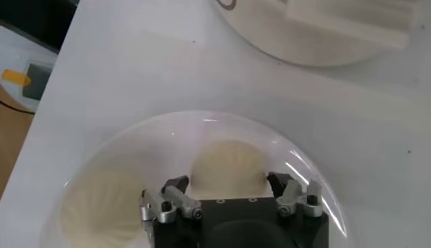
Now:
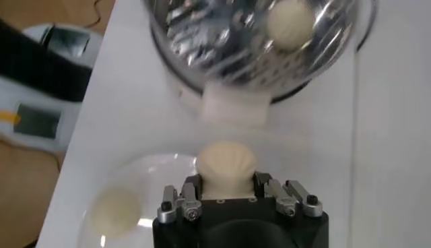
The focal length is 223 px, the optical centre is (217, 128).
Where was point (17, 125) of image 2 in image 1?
[24, 88]
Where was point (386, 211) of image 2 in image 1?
out of view
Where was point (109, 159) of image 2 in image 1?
[109, 118]
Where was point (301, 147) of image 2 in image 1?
out of view
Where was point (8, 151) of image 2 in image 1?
[24, 120]
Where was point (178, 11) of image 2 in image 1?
out of view
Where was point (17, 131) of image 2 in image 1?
[23, 95]
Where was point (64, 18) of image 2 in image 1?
out of view
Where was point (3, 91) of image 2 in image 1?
[12, 48]
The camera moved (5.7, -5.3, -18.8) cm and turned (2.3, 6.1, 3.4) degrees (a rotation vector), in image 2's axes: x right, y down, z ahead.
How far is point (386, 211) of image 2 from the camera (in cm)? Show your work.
In image 1: out of view, so can't triangulate
Estimated depth: about 49.4 cm
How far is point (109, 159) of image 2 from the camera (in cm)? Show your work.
In image 1: (109, 118)
Lens distortion: small
With the camera's turn undone = (109, 118) rotated by (-2.3, -6.1, -3.4) degrees = (78, 134)
Disparity in x = 78 - 109 = -31 px
Pixels from centre = 78 - 217 = -139 px
Depth = (focal length * move right - pixels from centre * move ahead) / disparity = (223 * 5.7 - (-139) * (-18.8)) / (-31) = (1271.1 - 2613.2) / (-31) = -1342.1 / (-31) = 43.3 cm
